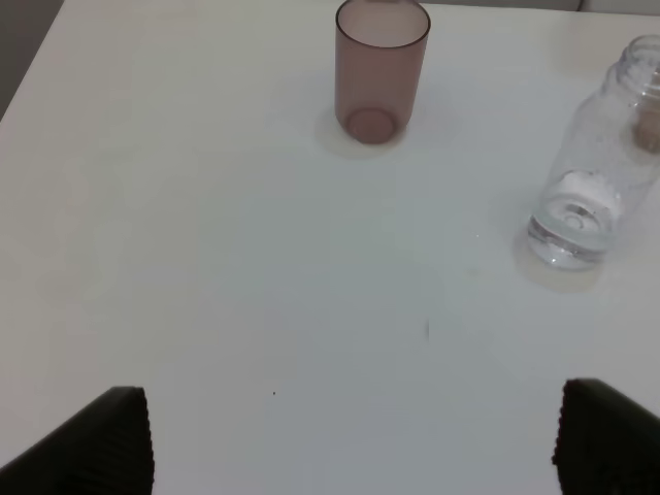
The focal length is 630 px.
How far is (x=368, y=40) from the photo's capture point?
482 mm

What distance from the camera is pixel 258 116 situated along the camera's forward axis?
0.514 m

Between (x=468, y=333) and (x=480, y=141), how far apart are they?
0.181 m

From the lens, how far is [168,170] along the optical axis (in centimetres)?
47.1

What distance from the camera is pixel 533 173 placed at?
480 mm

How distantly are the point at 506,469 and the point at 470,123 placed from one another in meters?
0.284

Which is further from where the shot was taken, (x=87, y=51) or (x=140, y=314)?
(x=87, y=51)

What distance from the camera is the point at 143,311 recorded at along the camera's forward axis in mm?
391

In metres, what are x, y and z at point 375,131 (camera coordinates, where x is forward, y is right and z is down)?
(0.486, 0.037, -0.087)

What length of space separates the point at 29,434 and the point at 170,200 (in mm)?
180

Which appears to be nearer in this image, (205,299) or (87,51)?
(205,299)

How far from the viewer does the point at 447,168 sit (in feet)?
1.576

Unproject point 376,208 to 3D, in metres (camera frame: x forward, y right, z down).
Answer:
(0.452, 0.035, -0.025)

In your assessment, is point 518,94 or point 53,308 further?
point 518,94

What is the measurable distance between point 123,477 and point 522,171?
0.429 meters

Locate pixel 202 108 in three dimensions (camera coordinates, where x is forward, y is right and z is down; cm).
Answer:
(51.8, -10.4, -11.1)

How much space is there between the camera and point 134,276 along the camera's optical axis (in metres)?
0.408

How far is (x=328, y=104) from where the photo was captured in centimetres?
52.6

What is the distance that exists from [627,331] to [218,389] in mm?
252

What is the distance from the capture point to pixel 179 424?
0.346 meters

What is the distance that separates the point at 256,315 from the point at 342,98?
0.185 metres
